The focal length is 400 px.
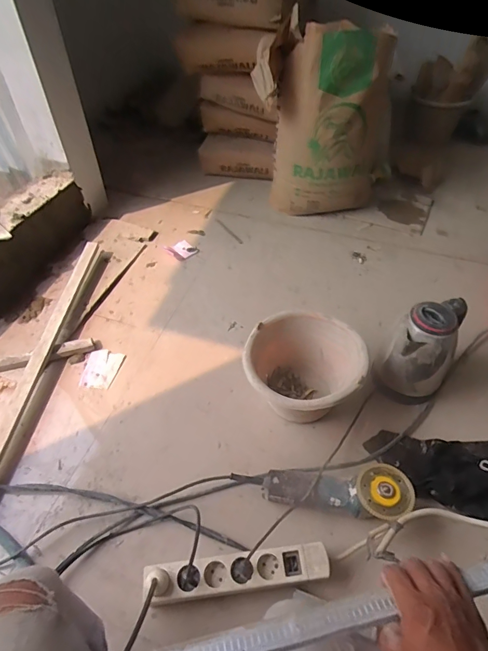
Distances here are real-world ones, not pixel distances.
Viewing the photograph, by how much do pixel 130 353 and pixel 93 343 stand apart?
0.097 m

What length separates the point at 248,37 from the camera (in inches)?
50.20

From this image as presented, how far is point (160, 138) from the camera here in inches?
64.51

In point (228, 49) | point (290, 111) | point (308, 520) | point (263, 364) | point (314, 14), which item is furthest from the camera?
point (314, 14)

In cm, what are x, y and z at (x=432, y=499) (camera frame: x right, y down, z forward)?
(36.2, 33.3, 76.3)

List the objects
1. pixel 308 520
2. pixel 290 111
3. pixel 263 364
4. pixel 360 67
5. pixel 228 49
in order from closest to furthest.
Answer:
1. pixel 308 520
2. pixel 263 364
3. pixel 360 67
4. pixel 290 111
5. pixel 228 49

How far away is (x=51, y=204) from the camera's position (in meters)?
1.172

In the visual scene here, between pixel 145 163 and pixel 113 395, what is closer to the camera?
pixel 113 395

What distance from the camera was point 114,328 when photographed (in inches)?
42.48

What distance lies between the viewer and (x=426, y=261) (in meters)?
1.255

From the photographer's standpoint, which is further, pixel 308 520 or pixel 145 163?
pixel 145 163

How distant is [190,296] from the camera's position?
1158 millimetres

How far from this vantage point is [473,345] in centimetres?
103.7

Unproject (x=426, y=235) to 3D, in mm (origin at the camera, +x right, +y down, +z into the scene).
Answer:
(611, -300, 1331)

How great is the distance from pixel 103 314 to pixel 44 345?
179mm

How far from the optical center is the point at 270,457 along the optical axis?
85.6 centimetres

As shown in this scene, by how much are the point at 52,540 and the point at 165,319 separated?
0.568 m

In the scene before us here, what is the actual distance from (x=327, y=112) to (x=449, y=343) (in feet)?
2.397

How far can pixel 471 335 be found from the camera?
1052mm

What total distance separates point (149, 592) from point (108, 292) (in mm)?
794

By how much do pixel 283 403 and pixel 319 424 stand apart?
0.543 ft

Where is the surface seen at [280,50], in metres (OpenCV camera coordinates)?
(0.101, -0.771, 1.114)

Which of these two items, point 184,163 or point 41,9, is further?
point 184,163
